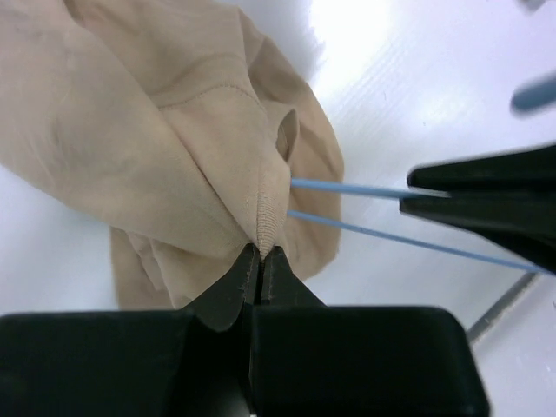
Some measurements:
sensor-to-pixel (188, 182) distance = 0.160 metres
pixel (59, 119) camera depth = 0.220 metres
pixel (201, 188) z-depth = 0.157 metres
